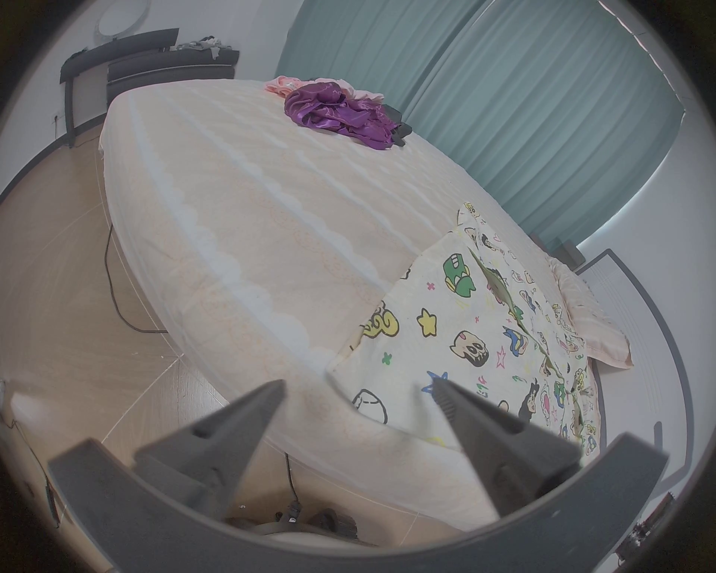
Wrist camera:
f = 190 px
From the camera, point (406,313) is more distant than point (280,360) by four centimetres.
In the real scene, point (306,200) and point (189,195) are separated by ten centimetres, point to point.
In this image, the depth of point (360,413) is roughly ten centimetres.
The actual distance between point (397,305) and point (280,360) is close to nine centimetres.
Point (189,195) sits eleven centimetres from the camera.
